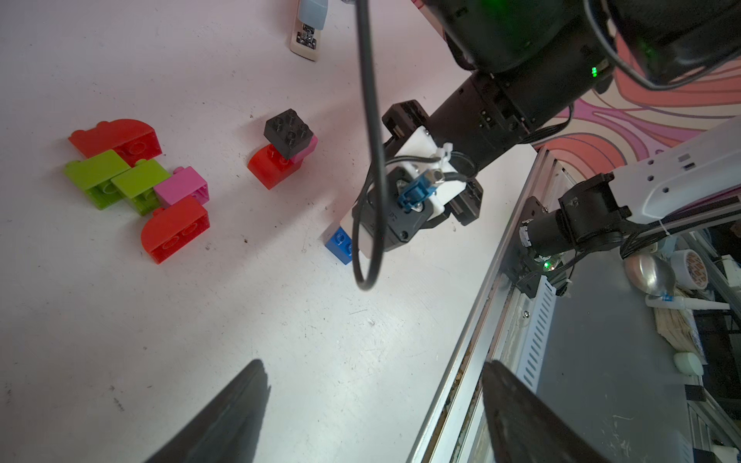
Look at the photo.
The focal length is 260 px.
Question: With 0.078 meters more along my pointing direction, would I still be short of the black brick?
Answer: Yes

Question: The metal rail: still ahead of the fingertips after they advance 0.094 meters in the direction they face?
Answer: Yes

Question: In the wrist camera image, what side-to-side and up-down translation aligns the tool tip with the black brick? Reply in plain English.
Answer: Jog 0.077 meters left and 0.053 meters up.

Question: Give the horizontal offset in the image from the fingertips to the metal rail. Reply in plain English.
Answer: From here, 0.136 meters right.

